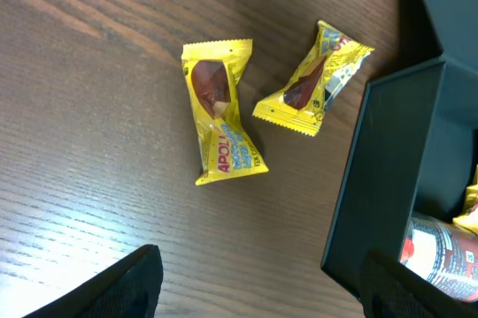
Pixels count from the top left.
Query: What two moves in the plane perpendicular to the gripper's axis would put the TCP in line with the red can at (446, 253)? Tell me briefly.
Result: Move 14.3 centimeters right and 8.7 centimeters down.
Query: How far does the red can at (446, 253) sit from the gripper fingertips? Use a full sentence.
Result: From the fingertips, the distance to the red can at (446, 253) comes to 19.1 centimeters.
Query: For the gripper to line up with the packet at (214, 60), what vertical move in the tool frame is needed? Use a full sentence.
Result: To line the gripper up with the packet at (214, 60) in its own frame, it must move 4.5 centimeters up.
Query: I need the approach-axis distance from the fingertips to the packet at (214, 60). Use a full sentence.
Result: The forward offset of the packet at (214, 60) from the gripper's fingertips along the gripper's axis is 14.7 centimeters.
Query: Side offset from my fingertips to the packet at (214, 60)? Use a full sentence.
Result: The left-right offset of the packet at (214, 60) with respect to the end effector is 3.2 centimeters left.
